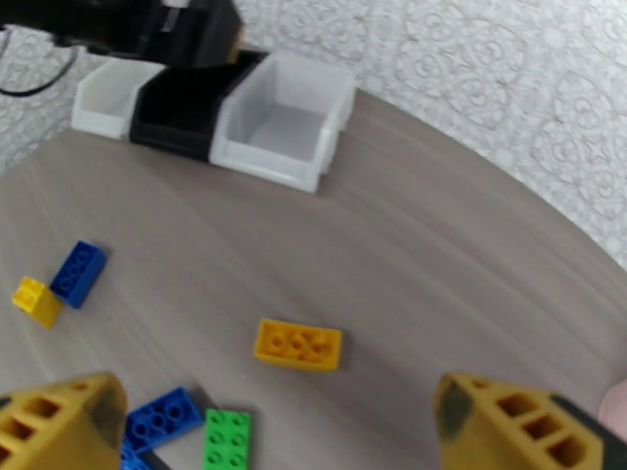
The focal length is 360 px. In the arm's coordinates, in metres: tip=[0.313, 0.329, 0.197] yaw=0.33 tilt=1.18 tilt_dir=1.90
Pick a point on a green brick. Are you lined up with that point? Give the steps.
Green brick: pixel (228, 444)
Spot straight below the gripper: (286, 445)
Gap right in the image ≈ -0.042 m
Gap up in the image ≈ -0.002 m
Image right, in the arm's axes = (cos(yaw), sin(yaw)) = (cos(0.33), sin(0.33)) = (0.946, 0.324)
Image up, in the arm's axes = (-sin(yaw), cos(yaw)) = (-0.324, 0.946)
Move = gap right × image right + gap up × image up = -0.042 × (0.946, 0.324) + (-0.002) × (-0.324, 0.946) = (-0.039, -0.016) m
New position = tip + move = (0.313, 0.329) + (-0.039, -0.016) = (0.274, 0.313) m
Length of the move = √((-0.039)² + (-0.016)²) = 0.042 m
Lined up (within 0.02 m)? 0.042 ≥ 0.02, so no
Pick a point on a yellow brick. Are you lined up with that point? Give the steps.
Yellow brick: pixel (298, 344)
Spot straight below the gripper: (286, 445)
Gap right in the image ≈ 0.010 m
Gap up in the image ≈ 0.081 m
Image right, in the arm's axes = (cos(yaw), sin(yaw)) = (cos(0.33), sin(0.33)) = (0.946, 0.324)
Image up, in the arm's axes = (-sin(yaw), cos(yaw)) = (-0.324, 0.946)
Move = gap right × image right + gap up × image up = 0.010 × (0.946, 0.324) + 0.081 × (-0.324, 0.946) = (-0.017, 0.080) m
New position = tip + move = (0.313, 0.329) + (-0.017, 0.080) = (0.296, 0.409) m
Length of the move = √((-0.017)² + 0.080²) = 0.082 m
Lined up (within 0.02 m)? 0.082 ≥ 0.02, so no
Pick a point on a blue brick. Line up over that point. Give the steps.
Blue brick: pixel (162, 418)
Spot straight below the gripper: (286, 445)
Gap right in the image ≈ -0.094 m
Gap up in the image ≈ 0.013 m
Image right, in the arm's axes = (cos(yaw), sin(yaw)) = (cos(0.33), sin(0.33)) = (0.946, 0.324)
Image up, in the arm's axes = (-sin(yaw), cos(yaw)) = (-0.324, 0.946)
Move = gap right × image right + gap up × image up = -0.094 × (0.946, 0.324) + 0.013 × (-0.324, 0.946) = (-0.093, -0.018) m
New position = tip + move = (0.313, 0.329) + (-0.093, -0.018) = (0.220, 0.311) m
Length of the move = √((-0.093)² + (-0.018)²) = 0.095 m
Lined up before the move (within 0.02 m)? 0.095 ≥ 0.02, so no
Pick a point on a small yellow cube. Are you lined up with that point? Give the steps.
Small yellow cube: pixel (35, 300)
Spot straight below the gripper: (286, 445)
Gap right in the image ≈ -0.230 m
Gap up in the image ≈ 0.091 m
Image right, in the arm's axes = (cos(yaw), sin(yaw)) = (cos(0.33), sin(0.33)) = (0.946, 0.324)
Image up, in the arm's axes = (-sin(yaw), cos(yaw)) = (-0.324, 0.946)
Move = gap right × image right + gap up × image up = -0.230 × (0.946, 0.324) + 0.091 × (-0.324, 0.946) = (-0.247, 0.012) m
New position = tip + move = (0.313, 0.329) + (-0.247, 0.012) = (0.066, 0.341) m
Length of the move = √((-0.247)² + 0.012²) = 0.247 m
Lined up (within 0.02 m)? 0.247 ≥ 0.02, so no
